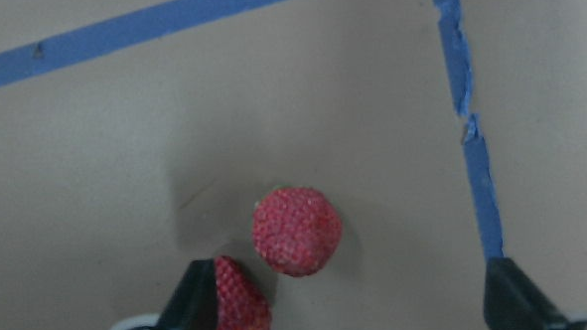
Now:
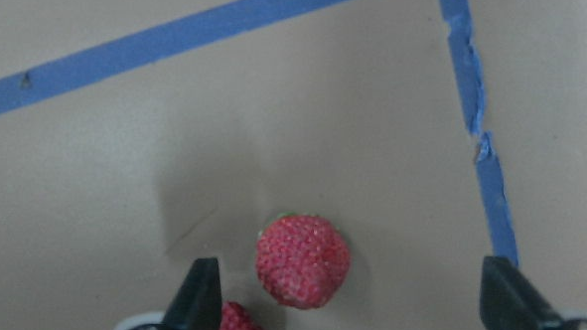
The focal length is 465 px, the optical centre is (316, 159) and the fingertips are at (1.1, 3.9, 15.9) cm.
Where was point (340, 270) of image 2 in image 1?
[332, 238]
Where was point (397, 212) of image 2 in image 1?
[387, 188]
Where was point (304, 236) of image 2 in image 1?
[298, 205]
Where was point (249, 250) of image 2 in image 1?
[247, 219]
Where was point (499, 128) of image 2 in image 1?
[485, 110]
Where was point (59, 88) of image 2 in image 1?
[69, 60]
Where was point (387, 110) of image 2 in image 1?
[381, 90]
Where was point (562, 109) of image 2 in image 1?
[546, 94]
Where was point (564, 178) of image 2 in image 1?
[547, 160]
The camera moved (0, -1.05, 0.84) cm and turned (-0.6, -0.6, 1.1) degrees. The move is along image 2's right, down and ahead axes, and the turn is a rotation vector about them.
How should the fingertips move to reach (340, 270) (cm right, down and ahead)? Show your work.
In image 1: (332, 238)
Lens distortion: small
Corrected for the turn = (332, 238) rotated by (0.6, 0.6, -1.1) degrees = (338, 233)
Disparity in y = 233 - 270 = -37 px
Pixels from centre = 233 - 159 = 74 px
Depth = (focal length * move down - pixels from centre * move ahead) / disparity = (465 * (-1.05) - 74 * 0.84) / (-37) = (-488.25 - 62.16) / (-37) = -550.41 / (-37) = 14.9 cm
Right of the camera = (x - centre x) * depth / focal length = (340 - 316) * 14.9 / 465 = 0.8 cm
Down from the camera = (y - centre y) * depth / focal length = (270 - 159) * 14.9 / 465 = 3.6 cm
From the fingertips = (right, down, depth) - fingertips = (0.8, 3.6, 14.9) - (1.1, 3.9, 15.9) = (-0.3, -0.3, -1.0) cm
Between the fingers? yes
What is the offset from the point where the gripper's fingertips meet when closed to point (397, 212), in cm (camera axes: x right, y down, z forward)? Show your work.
In image 1: (387, 188)
Lens distortion: small
Corrected for the turn = (387, 188) rotated by (0.6, 0.6, -1.1) degrees = (392, 182)
Disparity in y = 182 - 212 = -30 px
Pixels from centre = 182 - 159 = 23 px
Depth = (focal length * move down - pixels from centre * move ahead) / disparity = (465 * (-1.05) - 23 * 0.84) / (-30) = (-488.25 - 19.32) / (-30) = -507.57 / (-30) = 16.9 cm
Right of the camera = (x - centre x) * depth / focal length = (397 - 316) * 16.9 / 465 = 2.9 cm
Down from the camera = (y - centre y) * depth / focal length = (212 - 159) * 16.9 / 465 = 1.9 cm
From the fingertips = (right, down, depth) - fingertips = (2.9, 1.9, 16.9) - (1.1, 3.9, 15.9) = (1.8, -2.0, 1.0) cm
Between the fingers? maybe
